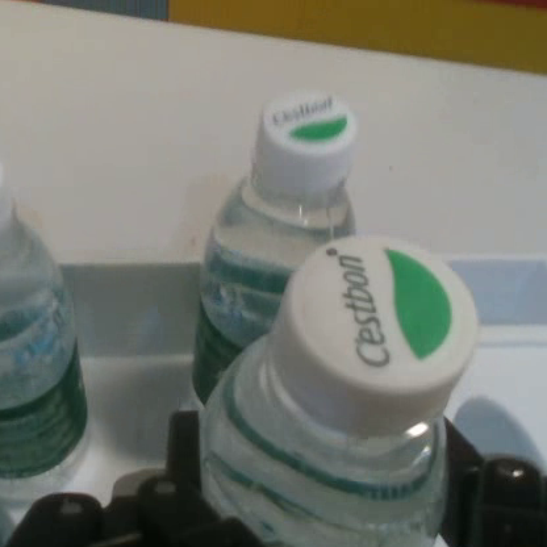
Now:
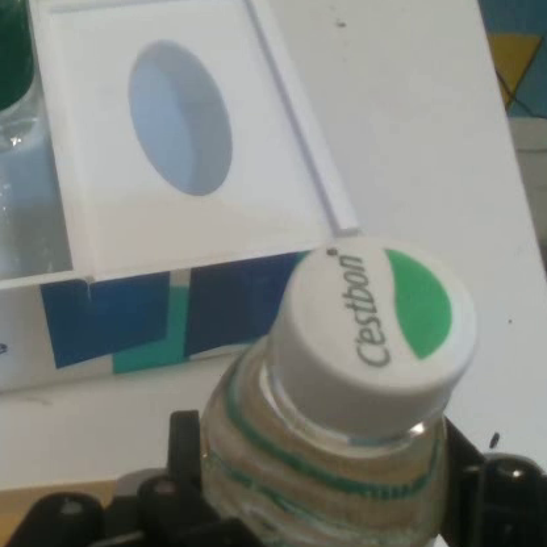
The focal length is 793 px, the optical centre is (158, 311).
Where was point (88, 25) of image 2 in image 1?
hidden
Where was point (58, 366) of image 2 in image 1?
out of view
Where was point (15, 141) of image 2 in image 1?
hidden
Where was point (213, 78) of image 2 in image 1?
[543, 453]
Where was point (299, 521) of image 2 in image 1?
moved
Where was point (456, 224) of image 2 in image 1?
out of view
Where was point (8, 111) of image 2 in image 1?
hidden
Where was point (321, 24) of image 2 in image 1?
out of view
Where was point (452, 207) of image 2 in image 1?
out of view
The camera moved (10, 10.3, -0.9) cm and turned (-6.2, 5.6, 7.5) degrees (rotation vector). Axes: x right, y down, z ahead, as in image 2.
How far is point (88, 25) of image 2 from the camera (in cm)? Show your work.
Same point in image 1: hidden, so can't triangulate
Depth ~ 35.4 cm
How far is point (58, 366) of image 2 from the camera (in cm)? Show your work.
Same point in image 1: out of view, so can't triangulate
Depth ~ 32.8 cm
